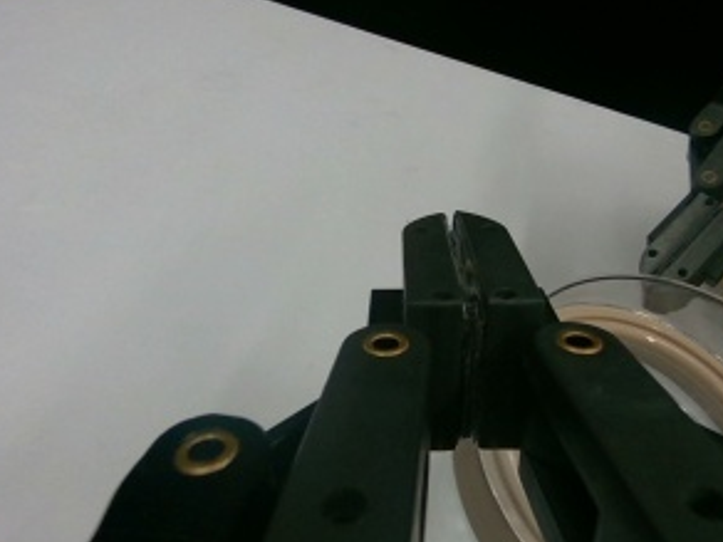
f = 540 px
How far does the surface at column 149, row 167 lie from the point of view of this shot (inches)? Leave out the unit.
11.4
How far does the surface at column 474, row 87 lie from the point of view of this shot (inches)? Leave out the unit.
16.1
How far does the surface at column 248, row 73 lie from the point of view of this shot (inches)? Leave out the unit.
14.6
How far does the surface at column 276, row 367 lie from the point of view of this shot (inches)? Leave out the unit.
8.7
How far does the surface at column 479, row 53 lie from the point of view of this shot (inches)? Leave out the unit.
21.5
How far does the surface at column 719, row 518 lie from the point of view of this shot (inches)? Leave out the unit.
1.8
